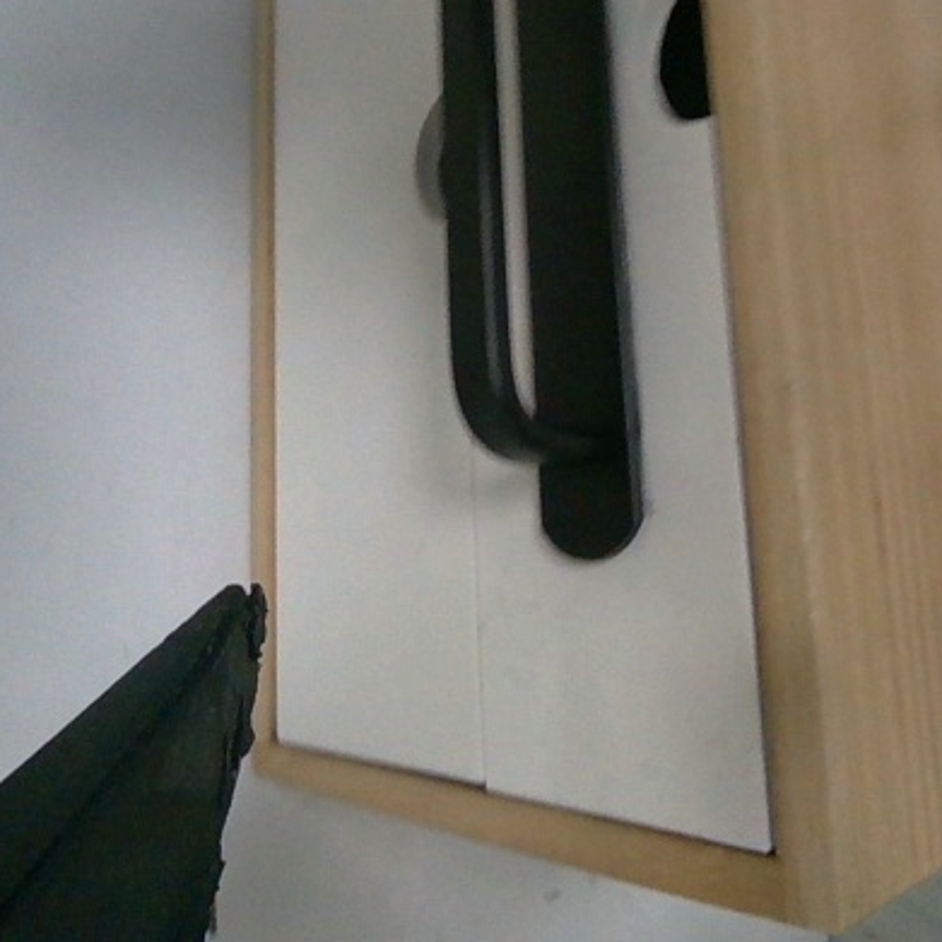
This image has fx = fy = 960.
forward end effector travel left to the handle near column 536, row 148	13 centimeters
